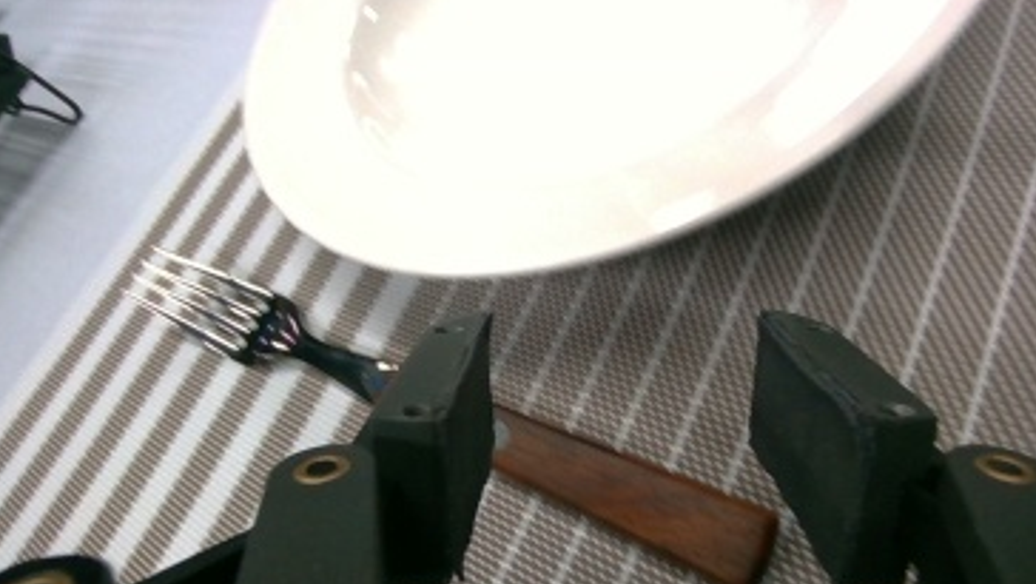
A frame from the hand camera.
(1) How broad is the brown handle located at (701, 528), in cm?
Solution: 1.4 centimeters.
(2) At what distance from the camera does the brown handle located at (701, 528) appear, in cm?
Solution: 12.1 centimeters.
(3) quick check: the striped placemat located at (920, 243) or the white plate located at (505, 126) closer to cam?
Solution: The striped placemat.
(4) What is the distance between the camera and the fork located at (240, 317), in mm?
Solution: 195 millimeters.
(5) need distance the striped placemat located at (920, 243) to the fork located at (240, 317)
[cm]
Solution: 19.2 centimeters.
